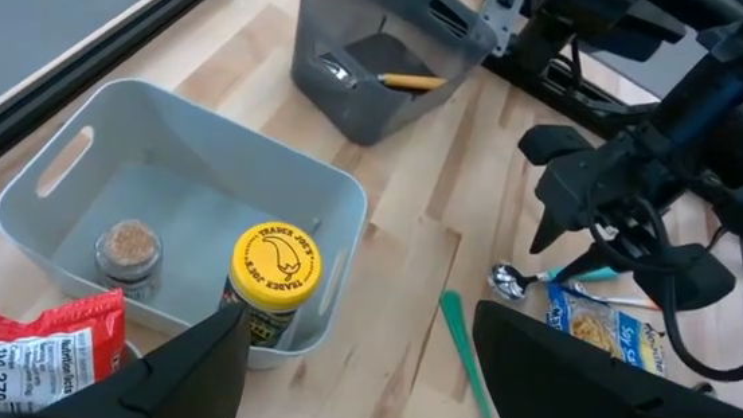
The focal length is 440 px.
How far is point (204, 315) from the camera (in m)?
0.315
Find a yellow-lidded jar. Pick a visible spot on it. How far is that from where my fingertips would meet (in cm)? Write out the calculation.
Where the fingertips would meet: pixel (363, 319), depth ~ 11.0 cm
Yellow-lidded jar: pixel (276, 268), depth ~ 22.7 cm
Forward = object depth - fingertip depth = 22.7 - 11.0 = 11.7 cm
Right of the fingertips ~ -3.5 cm
Down from the fingertips ~ -0.6 cm
Straight-line distance = sqrt(forward**2 + right**2 + down**2) = sqrt(11.7**2 + (-3.5)**2 + (-0.6)**2) = 12.2 cm
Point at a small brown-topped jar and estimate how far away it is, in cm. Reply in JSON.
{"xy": [128, 249], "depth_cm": 26.0}
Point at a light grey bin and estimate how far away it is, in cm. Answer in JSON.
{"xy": [333, 187], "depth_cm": 31.9}
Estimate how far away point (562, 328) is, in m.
0.366
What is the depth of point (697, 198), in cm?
58.5
